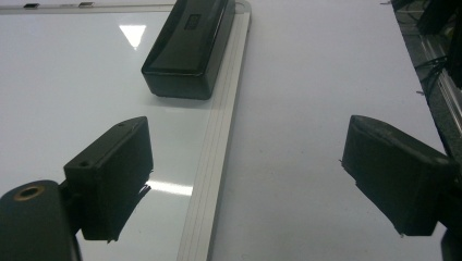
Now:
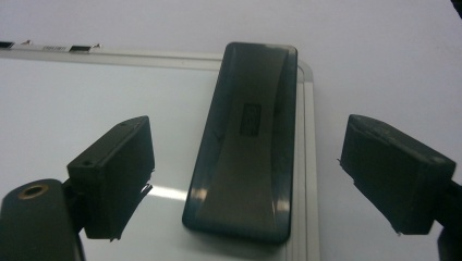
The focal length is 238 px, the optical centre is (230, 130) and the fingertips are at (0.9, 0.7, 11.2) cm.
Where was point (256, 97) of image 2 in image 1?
[199, 9]
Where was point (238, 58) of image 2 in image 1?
out of view
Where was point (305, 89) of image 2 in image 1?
[243, 18]
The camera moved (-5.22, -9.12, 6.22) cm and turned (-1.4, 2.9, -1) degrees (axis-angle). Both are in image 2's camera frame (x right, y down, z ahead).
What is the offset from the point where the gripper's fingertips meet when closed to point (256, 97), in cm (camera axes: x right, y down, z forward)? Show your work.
Match in image 1: (199, 9)
Lens distortion: small
With the camera's turn undone = (199, 9) rotated by (1.4, -2.9, 1) degrees = (188, 0)
Disparity in y = 0 - 97 = -97 px
Pixels from centre = 0 - 130 = -130 px
Depth = (focal length * move down - pixels from centre * move ahead) / disparity = (238 * (-9.12) - (-130) * 6.22) / (-97) = (-2170.56 - (-808.6)) / (-97) = -1361.96 / (-97) = 14.0 cm
Right of the camera = (x - centre x) * depth / focal length = (256 - 230) * 14.0 / 238 = 1.5 cm
Down from the camera = (y - centre y) * depth / focal length = (97 - 130) * 14.0 / 238 = -1.9 cm
From the fingertips = (right, down, depth) - fingertips = (1.5, -1.9, 14.0) - (0.9, 0.7, 11.2) = (0.6, -2.6, 2.8) cm
Would the fingertips close on that exact spot? no
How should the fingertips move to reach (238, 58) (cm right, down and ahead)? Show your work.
Match in image 1: out of view, so can't triangulate
Depth by eye ≈ 16.1 cm
Right of the camera = (x - centre x) * depth / focal length = (238 - 230) * 16.1 / 238 = 0.5 cm
Down from the camera = (y - centre y) * depth / focal length = (58 - 130) * 16.1 / 238 = -4.9 cm
From the fingertips = (right, down, depth) - fingertips = (0.5, -4.9, 16.1) - (0.9, 0.7, 11.2) = (-0.4, -5.6, 4.9) cm
Would the fingertips close on that exact spot? no
